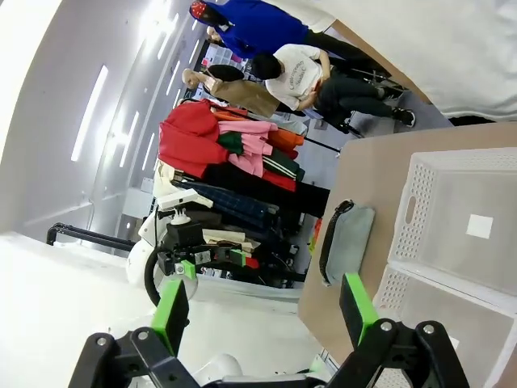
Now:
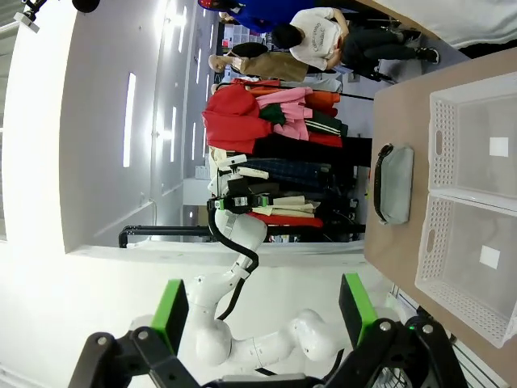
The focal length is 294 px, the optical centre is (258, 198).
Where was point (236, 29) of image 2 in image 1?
[219, 50]
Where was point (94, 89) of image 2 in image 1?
[62, 71]
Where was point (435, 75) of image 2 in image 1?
[417, 135]
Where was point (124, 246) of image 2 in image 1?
[51, 244]
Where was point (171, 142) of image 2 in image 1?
[125, 147]
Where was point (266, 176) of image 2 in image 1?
[209, 205]
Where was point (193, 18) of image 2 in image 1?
[181, 28]
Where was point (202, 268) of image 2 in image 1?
[126, 288]
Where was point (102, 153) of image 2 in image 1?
[53, 140]
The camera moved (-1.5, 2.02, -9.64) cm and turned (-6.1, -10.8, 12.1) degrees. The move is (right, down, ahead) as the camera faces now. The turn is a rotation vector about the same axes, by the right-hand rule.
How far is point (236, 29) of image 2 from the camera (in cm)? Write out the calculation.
Match in image 1: (219, 50)
Lens distortion: too large to triangulate
Estimated depth ≈ 601.4 cm
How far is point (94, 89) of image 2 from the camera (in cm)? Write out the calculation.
Match in image 1: (62, 71)
Lens distortion: too large to triangulate
Estimated depth ≈ 203.2 cm
